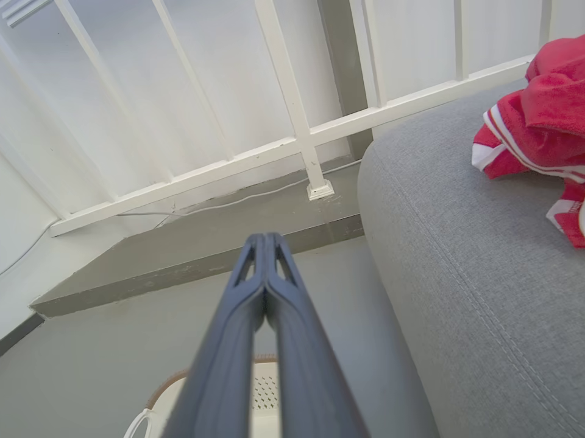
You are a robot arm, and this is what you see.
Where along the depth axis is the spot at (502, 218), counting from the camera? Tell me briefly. Around 11.0 inches.
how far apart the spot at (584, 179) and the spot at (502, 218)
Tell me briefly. 2.4 inches or so.
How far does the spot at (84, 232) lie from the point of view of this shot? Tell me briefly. It's 37.2 inches away.
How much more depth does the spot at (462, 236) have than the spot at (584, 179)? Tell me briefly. My estimate is 2.3 inches.
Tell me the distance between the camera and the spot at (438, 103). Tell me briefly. Roughly 29.6 inches.
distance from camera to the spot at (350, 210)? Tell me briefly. It's roughly 30.7 inches from the lens.
